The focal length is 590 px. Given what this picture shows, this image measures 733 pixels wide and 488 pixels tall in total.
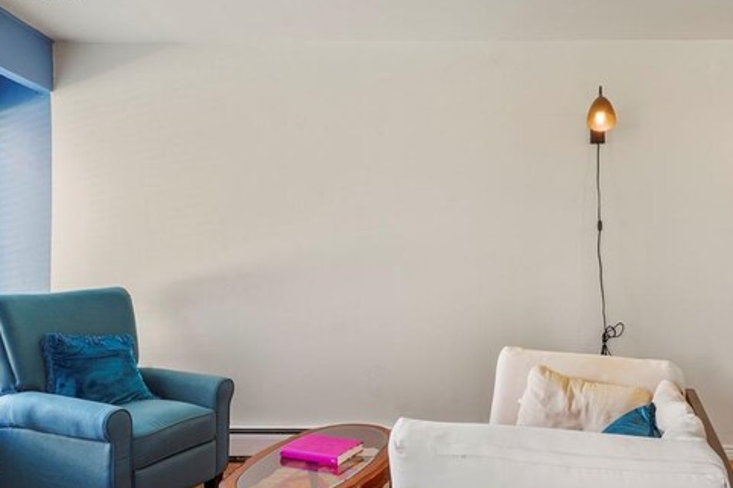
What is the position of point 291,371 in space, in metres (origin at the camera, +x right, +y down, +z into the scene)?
(-0.44, 0.75, 3.45)

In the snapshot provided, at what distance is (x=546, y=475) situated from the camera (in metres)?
1.04

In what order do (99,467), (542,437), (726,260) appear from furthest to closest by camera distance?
(726,260) > (99,467) > (542,437)

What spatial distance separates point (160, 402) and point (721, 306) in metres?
3.06

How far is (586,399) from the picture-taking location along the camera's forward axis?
2159 mm

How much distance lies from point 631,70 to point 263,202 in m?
2.25

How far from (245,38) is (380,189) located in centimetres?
116

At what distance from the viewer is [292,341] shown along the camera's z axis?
136 inches

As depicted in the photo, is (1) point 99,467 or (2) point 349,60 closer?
(1) point 99,467

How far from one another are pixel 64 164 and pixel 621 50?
10.8 ft

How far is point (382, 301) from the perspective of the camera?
3431 millimetres

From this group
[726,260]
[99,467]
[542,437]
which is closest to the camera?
[542,437]

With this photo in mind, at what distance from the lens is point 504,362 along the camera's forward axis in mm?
2483

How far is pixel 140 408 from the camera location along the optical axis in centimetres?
269

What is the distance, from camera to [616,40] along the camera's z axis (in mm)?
3374

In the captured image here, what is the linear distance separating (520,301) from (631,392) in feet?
4.18

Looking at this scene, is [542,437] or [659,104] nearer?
[542,437]

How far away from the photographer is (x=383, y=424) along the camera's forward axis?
134 inches

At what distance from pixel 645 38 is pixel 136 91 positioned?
2941mm

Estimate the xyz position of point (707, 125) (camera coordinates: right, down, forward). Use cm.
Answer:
(194, -67, 334)

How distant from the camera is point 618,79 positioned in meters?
3.39

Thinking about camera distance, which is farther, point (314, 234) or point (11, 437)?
point (314, 234)

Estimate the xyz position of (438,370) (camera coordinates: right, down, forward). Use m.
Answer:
(0.42, 0.74, 3.41)
